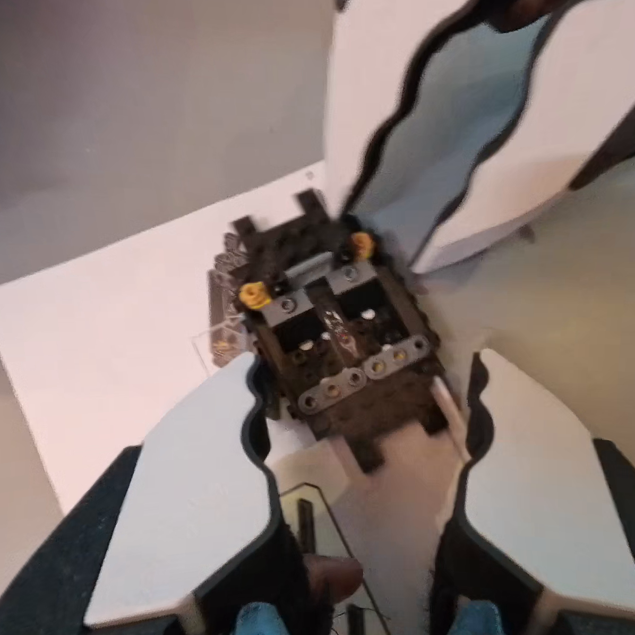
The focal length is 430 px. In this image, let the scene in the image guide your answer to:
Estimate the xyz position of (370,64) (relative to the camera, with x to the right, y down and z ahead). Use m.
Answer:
(0.016, -0.065, 0.123)

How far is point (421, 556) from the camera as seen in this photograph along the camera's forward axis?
12.7 cm

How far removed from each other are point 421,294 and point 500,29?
8.9 cm

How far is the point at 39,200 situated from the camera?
177 millimetres

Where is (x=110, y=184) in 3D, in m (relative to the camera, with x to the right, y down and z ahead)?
(-0.073, -0.046, 0.179)

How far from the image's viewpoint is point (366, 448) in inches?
5.24

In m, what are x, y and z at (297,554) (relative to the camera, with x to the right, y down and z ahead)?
(-0.005, 0.065, 0.109)

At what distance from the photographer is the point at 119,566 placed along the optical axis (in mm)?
66

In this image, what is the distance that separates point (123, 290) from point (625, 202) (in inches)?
7.70

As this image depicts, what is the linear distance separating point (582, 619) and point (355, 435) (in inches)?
3.46

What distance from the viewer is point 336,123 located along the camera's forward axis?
5.33 inches

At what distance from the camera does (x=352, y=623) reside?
0.12m

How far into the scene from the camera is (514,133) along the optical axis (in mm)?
116

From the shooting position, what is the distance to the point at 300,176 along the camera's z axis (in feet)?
0.58

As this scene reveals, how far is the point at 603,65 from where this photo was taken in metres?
0.10
